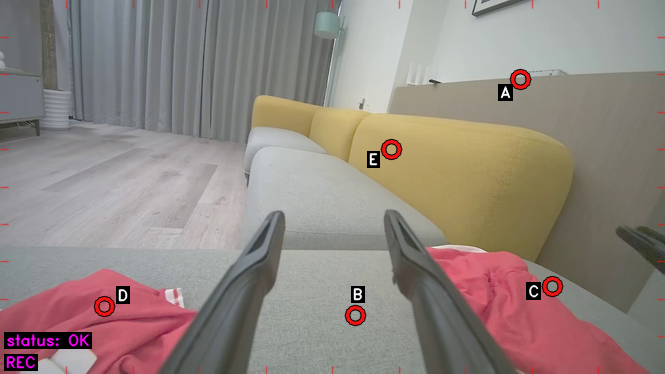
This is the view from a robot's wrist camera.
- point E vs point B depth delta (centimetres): 89.6
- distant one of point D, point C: point C
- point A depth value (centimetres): 95.5
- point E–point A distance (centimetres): 55.8
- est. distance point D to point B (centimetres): 23.2
